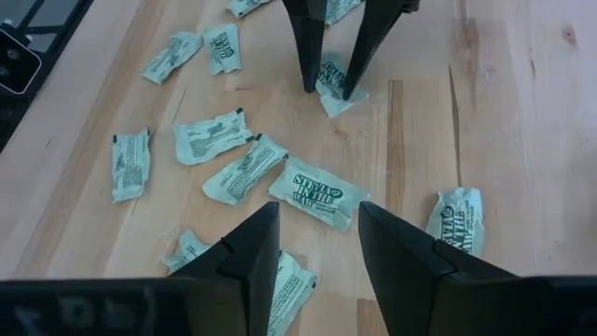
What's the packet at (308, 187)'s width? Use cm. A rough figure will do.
Something like 3 cm.
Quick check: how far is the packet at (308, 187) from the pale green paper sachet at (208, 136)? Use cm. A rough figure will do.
Roughly 9 cm.
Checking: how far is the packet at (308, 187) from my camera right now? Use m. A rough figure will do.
Depth: 0.20 m.
